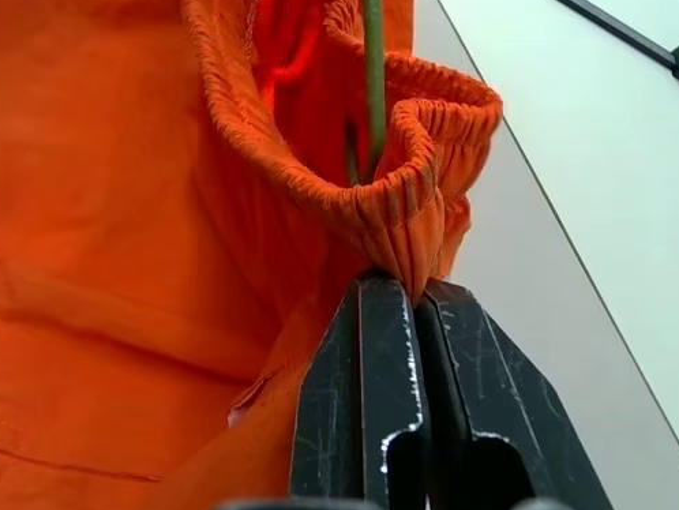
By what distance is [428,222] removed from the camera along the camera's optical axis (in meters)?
0.081

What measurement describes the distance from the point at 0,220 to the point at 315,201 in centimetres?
15.8

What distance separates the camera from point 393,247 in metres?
0.080

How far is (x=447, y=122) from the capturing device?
0.094 metres

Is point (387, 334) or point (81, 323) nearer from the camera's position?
point (387, 334)

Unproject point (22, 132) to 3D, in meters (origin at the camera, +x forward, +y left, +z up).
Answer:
(0.208, 0.119, 0.046)

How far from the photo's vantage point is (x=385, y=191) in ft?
0.252

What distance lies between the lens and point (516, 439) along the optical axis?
58mm

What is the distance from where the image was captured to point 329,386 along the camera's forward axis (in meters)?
0.065

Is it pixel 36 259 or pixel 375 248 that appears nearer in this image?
pixel 375 248

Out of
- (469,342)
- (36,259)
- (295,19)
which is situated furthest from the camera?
(36,259)

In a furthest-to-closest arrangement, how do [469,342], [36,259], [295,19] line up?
1. [36,259]
2. [295,19]
3. [469,342]

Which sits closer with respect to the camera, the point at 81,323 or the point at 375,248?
the point at 375,248

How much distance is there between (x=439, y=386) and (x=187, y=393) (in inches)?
5.51

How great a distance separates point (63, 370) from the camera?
6.94 inches

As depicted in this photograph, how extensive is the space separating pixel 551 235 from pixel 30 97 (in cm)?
25.9

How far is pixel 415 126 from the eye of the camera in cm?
8.5

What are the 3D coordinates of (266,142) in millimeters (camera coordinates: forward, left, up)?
(97, 13, 20)

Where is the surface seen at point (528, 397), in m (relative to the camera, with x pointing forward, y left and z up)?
(0.063, -0.023, -0.017)

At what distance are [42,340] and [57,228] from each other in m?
0.042

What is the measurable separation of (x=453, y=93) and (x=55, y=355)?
0.489ft

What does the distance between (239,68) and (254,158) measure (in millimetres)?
37

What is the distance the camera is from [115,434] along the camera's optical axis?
17.3 centimetres
